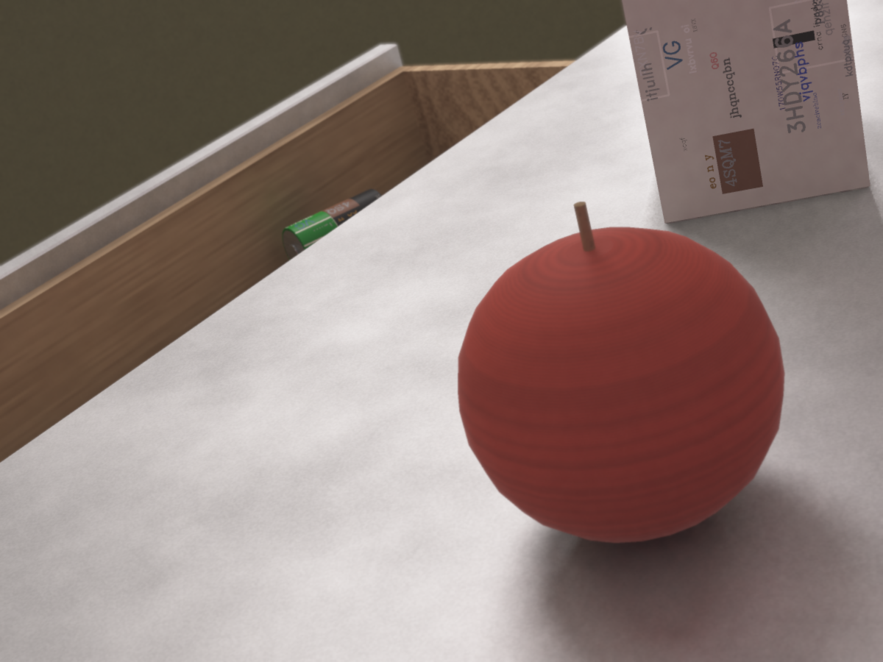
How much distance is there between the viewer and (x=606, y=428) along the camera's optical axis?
0.284 meters

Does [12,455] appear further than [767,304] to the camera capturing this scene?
Yes

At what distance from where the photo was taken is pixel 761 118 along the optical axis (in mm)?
446

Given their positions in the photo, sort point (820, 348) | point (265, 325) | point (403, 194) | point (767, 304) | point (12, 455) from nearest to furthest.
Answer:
point (820, 348), point (767, 304), point (12, 455), point (265, 325), point (403, 194)

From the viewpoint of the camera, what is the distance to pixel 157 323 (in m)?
0.676

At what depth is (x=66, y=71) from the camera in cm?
337.7

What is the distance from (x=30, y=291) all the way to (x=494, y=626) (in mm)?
382

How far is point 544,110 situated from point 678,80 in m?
0.157

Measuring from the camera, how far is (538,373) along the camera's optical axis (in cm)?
28.8

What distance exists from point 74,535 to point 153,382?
0.269 ft

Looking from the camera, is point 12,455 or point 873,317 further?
point 12,455

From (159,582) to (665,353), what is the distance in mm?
141

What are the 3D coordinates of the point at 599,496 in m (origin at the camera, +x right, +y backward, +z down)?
(0.031, -0.291, 0.033)

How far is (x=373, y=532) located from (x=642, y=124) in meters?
0.259

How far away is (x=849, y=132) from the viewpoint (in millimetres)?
445

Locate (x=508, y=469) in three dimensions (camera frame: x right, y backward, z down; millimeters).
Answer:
(14, -299, 28)

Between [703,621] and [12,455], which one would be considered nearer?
[703,621]

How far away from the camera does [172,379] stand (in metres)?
0.452

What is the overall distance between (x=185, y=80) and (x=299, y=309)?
3069 millimetres

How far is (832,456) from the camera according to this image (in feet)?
1.082

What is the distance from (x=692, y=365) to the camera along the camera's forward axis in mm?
284

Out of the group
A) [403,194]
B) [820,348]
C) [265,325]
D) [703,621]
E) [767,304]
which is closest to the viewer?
[703,621]

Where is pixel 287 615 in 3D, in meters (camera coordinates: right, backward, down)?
(-0.034, -0.326, 0.063)
